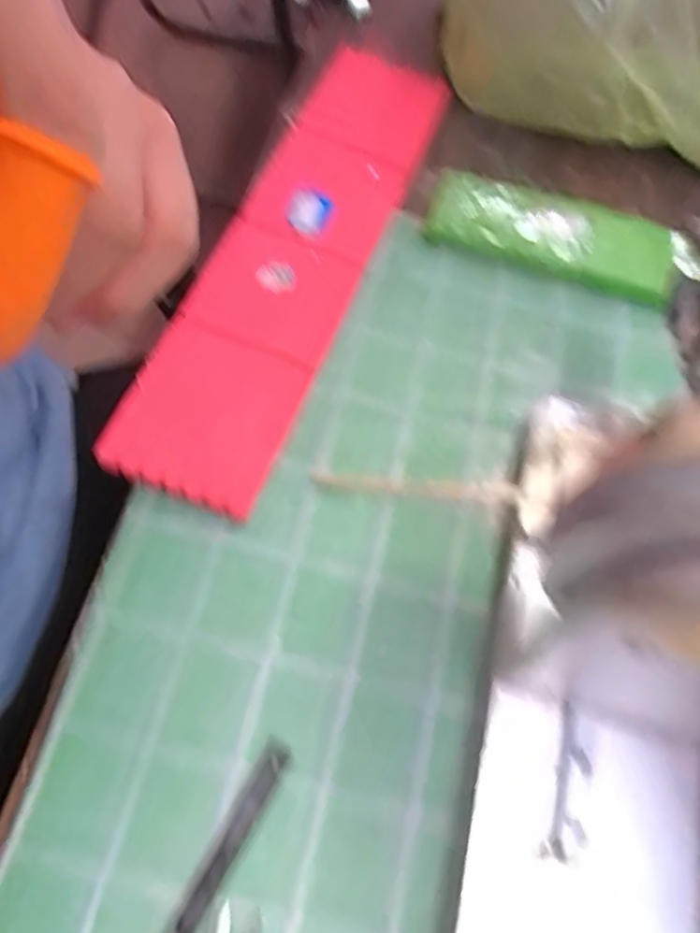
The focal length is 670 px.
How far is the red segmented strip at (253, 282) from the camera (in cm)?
40.2
